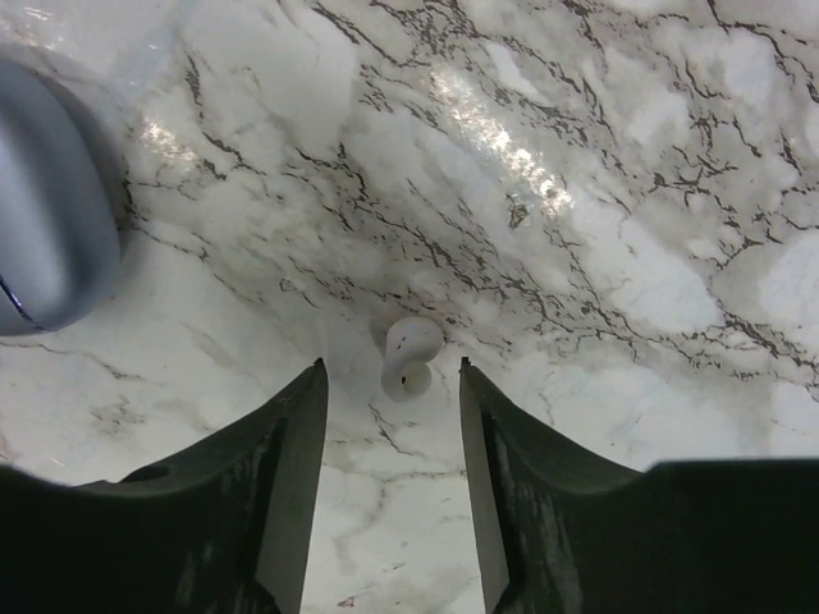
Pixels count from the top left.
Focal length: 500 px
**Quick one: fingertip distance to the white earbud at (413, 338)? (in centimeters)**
1.6

